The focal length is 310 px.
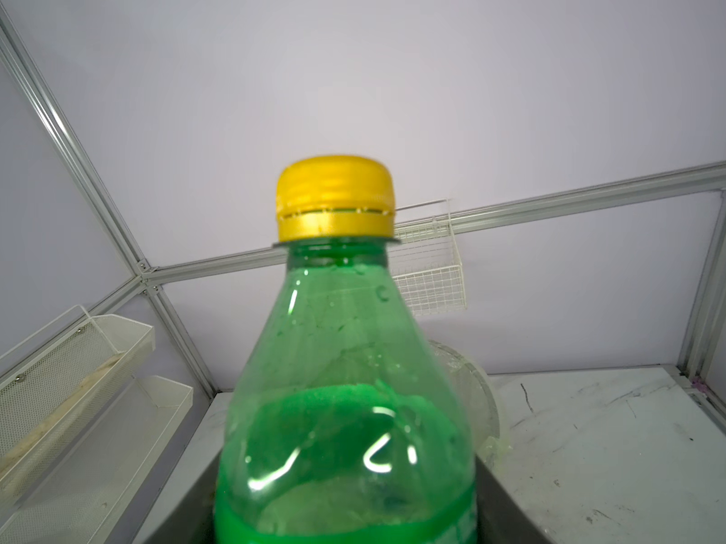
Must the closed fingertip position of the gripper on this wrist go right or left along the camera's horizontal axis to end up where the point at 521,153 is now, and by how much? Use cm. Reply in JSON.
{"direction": "right", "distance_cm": 27.6}

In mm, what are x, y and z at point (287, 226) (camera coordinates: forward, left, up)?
(88, 22, 13)

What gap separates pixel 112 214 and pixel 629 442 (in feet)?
3.734

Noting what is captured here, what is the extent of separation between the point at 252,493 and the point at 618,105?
2.178 ft

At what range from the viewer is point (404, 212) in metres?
0.608

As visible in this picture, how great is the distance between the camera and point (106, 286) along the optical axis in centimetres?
66.3

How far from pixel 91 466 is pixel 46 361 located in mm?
212

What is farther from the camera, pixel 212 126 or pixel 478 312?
pixel 478 312

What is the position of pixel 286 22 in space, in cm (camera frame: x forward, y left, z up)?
(47.7, 12.4, 37.9)

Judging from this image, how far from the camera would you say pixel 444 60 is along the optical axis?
0.484 meters

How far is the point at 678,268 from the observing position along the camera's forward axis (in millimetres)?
613

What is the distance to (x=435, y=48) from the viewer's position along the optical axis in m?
0.477

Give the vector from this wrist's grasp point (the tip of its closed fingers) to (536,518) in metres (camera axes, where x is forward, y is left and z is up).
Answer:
(0.431, -0.285, -0.324)

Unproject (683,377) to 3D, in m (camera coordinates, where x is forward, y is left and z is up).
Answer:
(0.683, -0.655, -0.202)

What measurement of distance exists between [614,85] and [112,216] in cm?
99.1

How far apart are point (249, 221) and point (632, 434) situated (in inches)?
32.68

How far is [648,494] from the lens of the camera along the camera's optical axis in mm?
525

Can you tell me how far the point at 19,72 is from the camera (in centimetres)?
53.4

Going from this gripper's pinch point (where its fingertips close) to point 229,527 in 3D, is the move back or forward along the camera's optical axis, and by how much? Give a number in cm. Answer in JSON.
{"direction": "back", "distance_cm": 3.4}

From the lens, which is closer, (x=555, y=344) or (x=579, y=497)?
(x=579, y=497)

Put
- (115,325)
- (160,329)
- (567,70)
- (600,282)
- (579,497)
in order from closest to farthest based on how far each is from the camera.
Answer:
(567,70) < (579,497) < (115,325) < (600,282) < (160,329)

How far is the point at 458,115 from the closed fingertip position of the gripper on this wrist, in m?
0.541

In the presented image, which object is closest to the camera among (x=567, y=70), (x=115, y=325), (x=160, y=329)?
(x=567, y=70)

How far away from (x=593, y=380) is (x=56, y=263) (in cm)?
113.9

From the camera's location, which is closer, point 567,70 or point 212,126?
point 567,70

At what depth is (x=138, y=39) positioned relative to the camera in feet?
1.668

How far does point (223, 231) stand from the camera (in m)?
0.672
